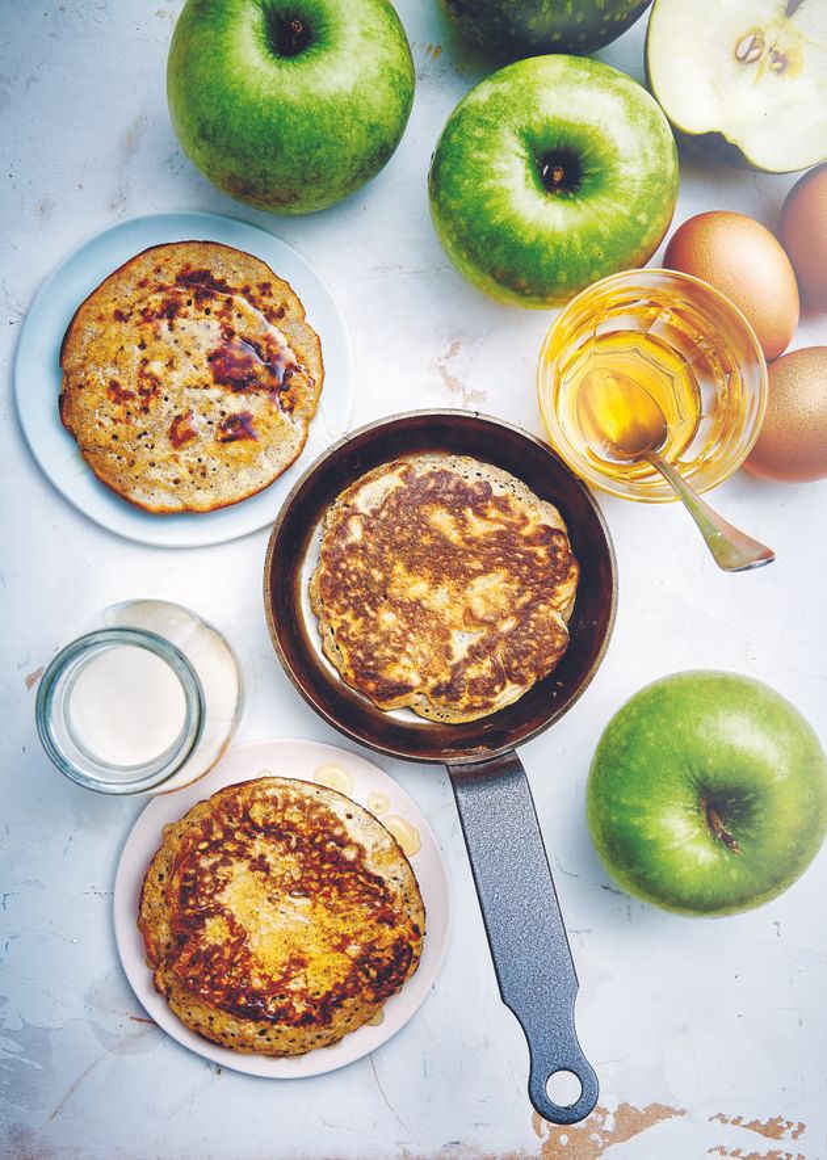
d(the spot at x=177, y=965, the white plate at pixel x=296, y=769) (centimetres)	8
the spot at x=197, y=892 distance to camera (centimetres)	41
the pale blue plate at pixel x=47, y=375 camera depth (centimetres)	41
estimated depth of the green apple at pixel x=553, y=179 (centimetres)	38
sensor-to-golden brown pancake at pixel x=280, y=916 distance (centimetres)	41
